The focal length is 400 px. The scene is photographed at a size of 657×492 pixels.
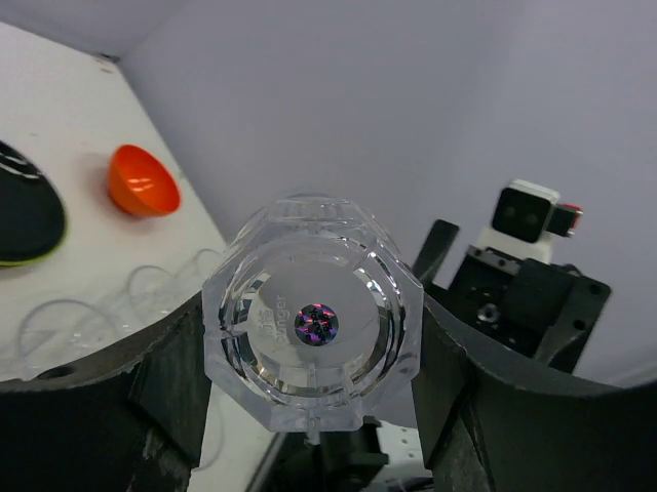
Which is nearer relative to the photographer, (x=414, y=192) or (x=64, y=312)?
(x=64, y=312)

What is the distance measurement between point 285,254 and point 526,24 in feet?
2.387

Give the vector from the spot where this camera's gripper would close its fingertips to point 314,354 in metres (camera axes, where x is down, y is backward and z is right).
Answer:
(0.004, 0.038, 0.003)

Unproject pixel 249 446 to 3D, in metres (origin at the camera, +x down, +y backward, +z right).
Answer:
(0.266, -0.535, -0.115)

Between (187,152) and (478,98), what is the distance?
1.828 ft

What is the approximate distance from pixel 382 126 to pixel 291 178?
197 mm

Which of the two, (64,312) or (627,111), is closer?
(64,312)

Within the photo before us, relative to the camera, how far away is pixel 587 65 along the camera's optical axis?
2.088 ft

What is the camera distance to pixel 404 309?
11.0 centimetres

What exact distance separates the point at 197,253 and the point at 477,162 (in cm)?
50.7

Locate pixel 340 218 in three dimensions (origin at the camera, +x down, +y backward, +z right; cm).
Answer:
(-0.9, -11.5, 0.2)

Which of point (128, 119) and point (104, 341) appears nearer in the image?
point (104, 341)

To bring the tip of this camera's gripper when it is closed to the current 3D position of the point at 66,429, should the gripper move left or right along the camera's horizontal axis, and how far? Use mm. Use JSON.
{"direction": "left", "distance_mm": 29}

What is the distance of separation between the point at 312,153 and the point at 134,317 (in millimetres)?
431

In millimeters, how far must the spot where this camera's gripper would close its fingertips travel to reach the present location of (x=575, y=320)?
194

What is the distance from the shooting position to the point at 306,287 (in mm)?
106

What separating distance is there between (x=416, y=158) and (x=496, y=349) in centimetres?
66.7

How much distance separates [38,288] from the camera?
392 mm

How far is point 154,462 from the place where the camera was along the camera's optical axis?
82 mm

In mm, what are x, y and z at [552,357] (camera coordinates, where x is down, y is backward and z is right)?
(67, -245, 134)

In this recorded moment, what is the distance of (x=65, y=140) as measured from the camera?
1.724ft

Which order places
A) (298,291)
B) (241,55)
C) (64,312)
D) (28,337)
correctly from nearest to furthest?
(298,291) → (28,337) → (64,312) → (241,55)

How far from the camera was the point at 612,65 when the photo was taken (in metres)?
0.629

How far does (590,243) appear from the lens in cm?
69.8

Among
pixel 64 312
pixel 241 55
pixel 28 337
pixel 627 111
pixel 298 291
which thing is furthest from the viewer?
pixel 241 55

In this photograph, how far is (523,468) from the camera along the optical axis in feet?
0.205

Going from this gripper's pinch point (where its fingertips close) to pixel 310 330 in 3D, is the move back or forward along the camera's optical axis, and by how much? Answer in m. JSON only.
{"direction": "back", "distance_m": 0.040}
